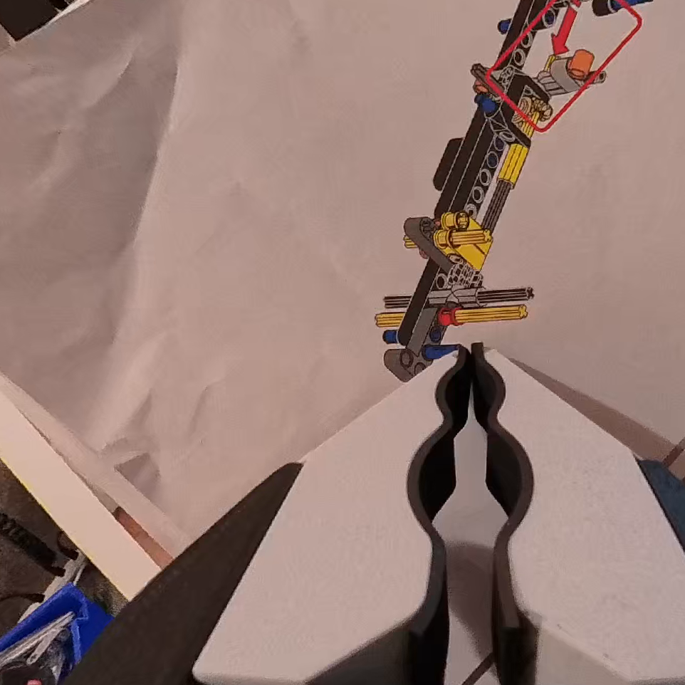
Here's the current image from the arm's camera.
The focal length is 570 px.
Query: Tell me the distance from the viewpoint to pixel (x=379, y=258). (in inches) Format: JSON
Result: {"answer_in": 5.8}
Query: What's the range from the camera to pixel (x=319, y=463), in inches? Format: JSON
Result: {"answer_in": 3.8}
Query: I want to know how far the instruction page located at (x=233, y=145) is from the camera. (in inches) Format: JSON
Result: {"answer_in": 6.2}
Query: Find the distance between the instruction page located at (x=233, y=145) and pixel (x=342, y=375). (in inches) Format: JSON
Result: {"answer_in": 2.5}
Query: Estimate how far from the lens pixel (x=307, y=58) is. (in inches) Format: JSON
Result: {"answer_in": 6.3}
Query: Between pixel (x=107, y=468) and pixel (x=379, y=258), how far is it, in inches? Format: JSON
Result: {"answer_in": 3.3}
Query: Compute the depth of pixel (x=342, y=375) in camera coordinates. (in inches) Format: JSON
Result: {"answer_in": 5.7}
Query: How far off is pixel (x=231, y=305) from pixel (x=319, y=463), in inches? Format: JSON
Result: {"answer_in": 2.6}
